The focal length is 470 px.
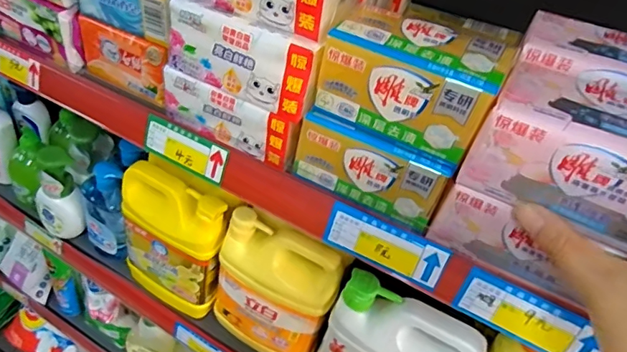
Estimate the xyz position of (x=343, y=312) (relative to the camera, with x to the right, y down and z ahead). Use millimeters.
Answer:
(28, 145, 524)

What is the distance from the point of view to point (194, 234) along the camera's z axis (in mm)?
561

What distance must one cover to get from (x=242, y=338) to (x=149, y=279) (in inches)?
6.06

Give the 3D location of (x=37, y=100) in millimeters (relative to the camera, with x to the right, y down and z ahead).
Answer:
(-477, -131, 745)

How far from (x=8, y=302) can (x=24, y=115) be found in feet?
2.50

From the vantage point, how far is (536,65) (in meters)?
0.33

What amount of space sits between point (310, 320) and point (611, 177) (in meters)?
0.35

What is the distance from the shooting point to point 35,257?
0.96 m

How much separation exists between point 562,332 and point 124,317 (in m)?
0.79

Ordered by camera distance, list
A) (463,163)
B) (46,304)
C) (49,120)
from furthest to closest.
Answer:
(46,304) → (49,120) → (463,163)

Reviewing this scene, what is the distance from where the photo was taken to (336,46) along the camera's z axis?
1.027 ft

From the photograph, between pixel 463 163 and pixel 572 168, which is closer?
pixel 572 168

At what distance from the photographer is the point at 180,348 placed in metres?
0.87

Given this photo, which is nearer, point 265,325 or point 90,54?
point 90,54

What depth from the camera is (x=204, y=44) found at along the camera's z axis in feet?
1.12

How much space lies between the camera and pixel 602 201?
29.8cm

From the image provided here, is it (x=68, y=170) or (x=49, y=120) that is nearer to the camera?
(x=68, y=170)

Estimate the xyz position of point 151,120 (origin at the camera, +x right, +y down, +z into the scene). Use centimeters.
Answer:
(-14.9, -5.1, 41.4)

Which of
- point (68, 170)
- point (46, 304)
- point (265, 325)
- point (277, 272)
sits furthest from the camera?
point (46, 304)

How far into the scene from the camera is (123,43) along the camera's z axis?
15.49 inches

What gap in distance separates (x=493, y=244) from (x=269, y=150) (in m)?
0.17

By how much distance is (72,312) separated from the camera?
3.164ft

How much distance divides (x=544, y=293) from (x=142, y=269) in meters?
0.48
